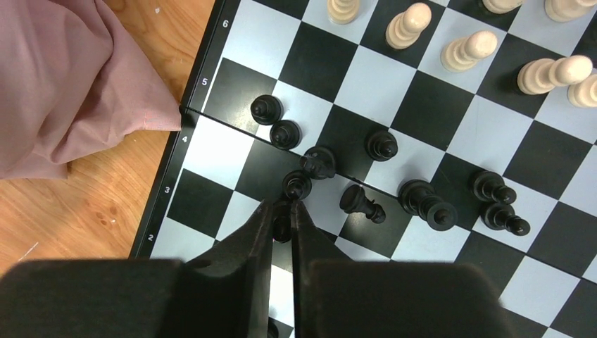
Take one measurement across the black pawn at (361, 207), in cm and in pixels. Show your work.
True size ≈ 2.4 cm
Opposite edges: (345, 191), (377, 223)
Apparent size = sqrt((377 - 345)^2 + (223 - 191)^2) = 45 px
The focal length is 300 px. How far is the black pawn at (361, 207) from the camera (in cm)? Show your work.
Distance from the camera = focal length * true size / apparent size = 300 * 2.4 / 45 = 16.0 cm
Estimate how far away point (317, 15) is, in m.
0.152
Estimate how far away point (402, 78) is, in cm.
15.3
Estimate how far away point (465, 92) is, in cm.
15.1
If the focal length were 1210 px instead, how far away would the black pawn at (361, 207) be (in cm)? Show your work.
Distance from the camera = focal length * true size / apparent size = 1210 * 2.4 / 45 = 64.5 cm
